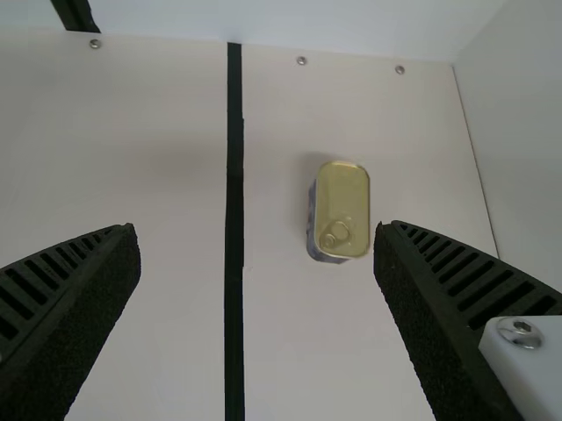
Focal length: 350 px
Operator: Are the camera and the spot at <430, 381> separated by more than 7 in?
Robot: Nope.
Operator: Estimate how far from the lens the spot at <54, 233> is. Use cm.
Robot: 33.7 cm.
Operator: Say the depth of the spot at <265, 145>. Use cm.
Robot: 40.8 cm.
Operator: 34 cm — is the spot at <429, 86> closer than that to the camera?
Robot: Nope.
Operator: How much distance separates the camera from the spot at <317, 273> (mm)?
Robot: 366 mm.
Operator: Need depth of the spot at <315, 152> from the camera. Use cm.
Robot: 41.5 cm.
